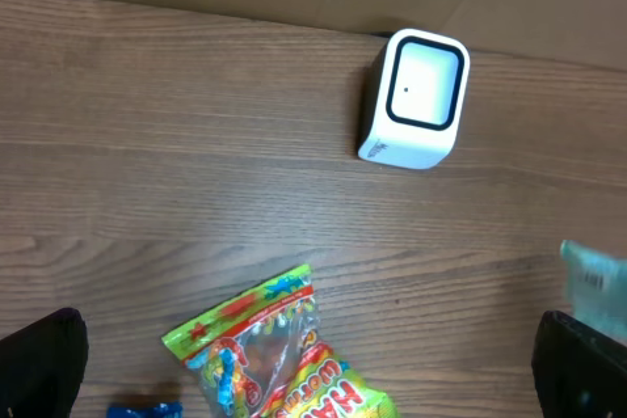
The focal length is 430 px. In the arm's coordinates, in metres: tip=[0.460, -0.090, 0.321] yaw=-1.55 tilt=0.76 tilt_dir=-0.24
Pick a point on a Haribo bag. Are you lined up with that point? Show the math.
Haribo bag: pixel (272, 372)
Where the gripper would land if lowered vertically: (222, 308)
Error right in the picture: about 0.043 m
Error up in the picture: about -0.052 m
Picture right, in the arm's axes = (cos(yaw), sin(yaw)) = (cos(-1.55), sin(-1.55)) = (0.021, -1.000)
Picture up, in the arm's axes = (-sin(yaw), cos(yaw)) = (1.000, 0.021)
Move = error right * picture right + error up * picture up = 0.043 * (0.021, -1.000) + (-0.052) * (1.000, 0.021) = (-0.051, -0.044) m
Target = tip + move = (0.460, -0.090) + (-0.051, -0.044) = (0.409, -0.134) m
Length of the move = sqrt((-0.051)^2 + (-0.044)^2) = 0.067 m
Lined up (within 0.02 m)? 0.067 >= 0.02, so no
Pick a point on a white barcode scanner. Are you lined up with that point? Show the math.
White barcode scanner: pixel (415, 91)
Where the gripper would land if lowered vertically: (222, 308)
Error right in the picture: about 0.170 m
Error up in the picture: about 0.206 m
Picture right, in the arm's axes = (cos(yaw), sin(yaw)) = (cos(-1.55), sin(-1.55)) = (0.021, -1.000)
Picture up, in the arm's axes = (-sin(yaw), cos(yaw)) = (1.000, 0.021)
Move = error right * picture right + error up * picture up = 0.170 * (0.021, -1.000) + 0.206 * (1.000, 0.021) = (0.210, -0.166) m
Target = tip + move = (0.460, -0.090) + (0.210, -0.166) = (0.670, -0.256) m
Length of the move = sqrt(0.210^2 + (-0.166)^2) = 0.268 m
Lined up (within 0.02 m)? 0.268 >= 0.02, so no
